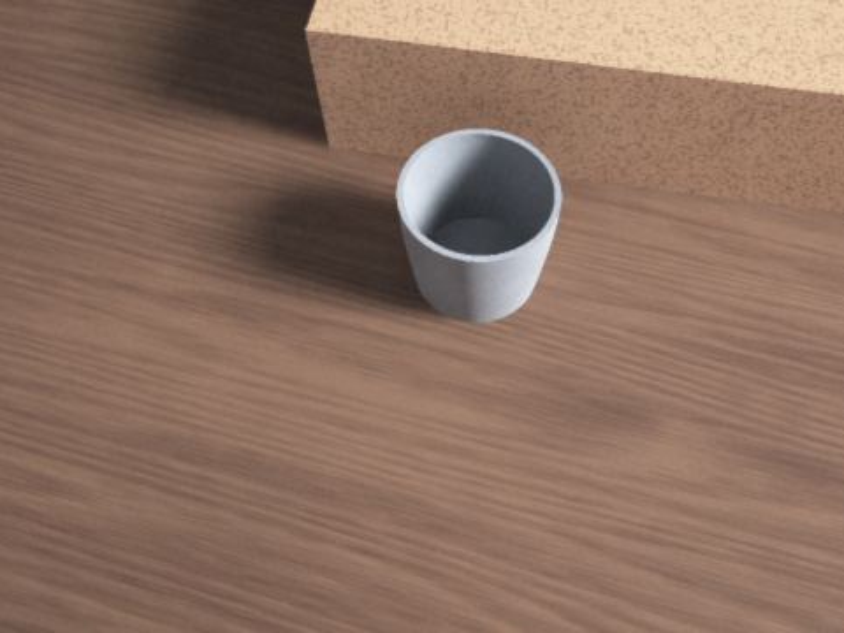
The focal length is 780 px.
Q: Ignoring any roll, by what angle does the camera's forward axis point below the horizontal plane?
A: ~61 degrees.
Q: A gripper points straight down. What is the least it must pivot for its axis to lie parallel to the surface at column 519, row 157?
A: ~2 degrees.
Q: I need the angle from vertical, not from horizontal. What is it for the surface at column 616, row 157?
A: ~0 degrees.
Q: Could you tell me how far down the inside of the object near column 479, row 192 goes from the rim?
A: ~40 millimeters.
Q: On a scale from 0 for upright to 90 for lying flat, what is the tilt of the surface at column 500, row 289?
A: ~5 degrees.
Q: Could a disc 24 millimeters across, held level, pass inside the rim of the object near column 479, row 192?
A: Yes.
